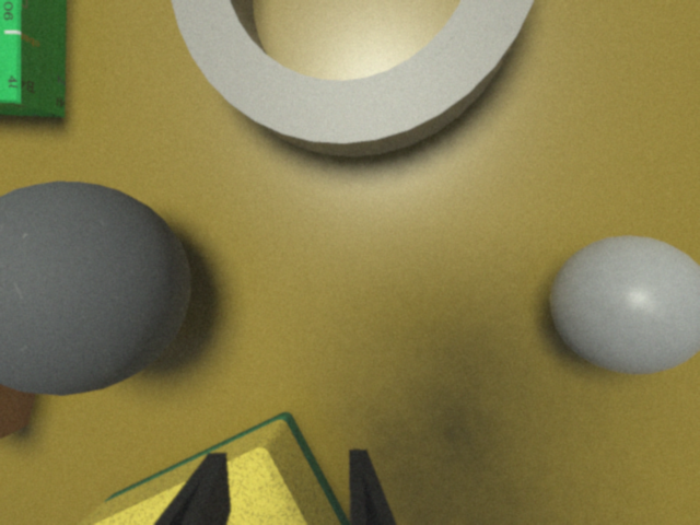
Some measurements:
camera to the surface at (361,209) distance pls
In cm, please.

Depth: 15.1cm.

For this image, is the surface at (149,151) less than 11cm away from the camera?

no

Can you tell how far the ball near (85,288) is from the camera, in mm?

Roughly 106mm from the viewpoint.

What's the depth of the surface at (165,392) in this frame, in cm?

Estimated at 17.0cm.

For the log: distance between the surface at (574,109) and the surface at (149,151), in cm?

Around 15.5cm.

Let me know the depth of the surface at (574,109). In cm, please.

13.8cm.

